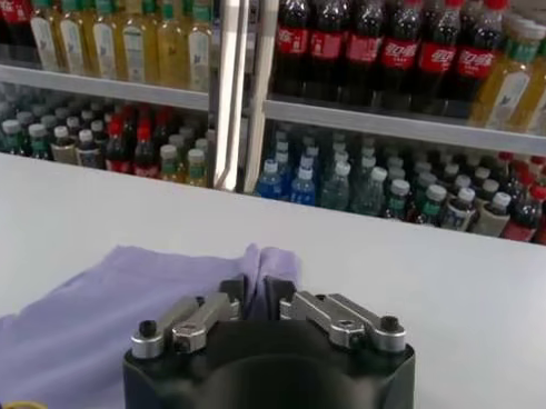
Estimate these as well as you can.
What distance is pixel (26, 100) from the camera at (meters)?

0.921

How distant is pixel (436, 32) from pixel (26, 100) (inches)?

37.9

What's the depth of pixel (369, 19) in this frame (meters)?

0.641

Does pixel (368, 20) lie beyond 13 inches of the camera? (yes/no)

Yes

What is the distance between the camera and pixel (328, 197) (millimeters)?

755

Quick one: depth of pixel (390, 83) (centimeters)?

68.7

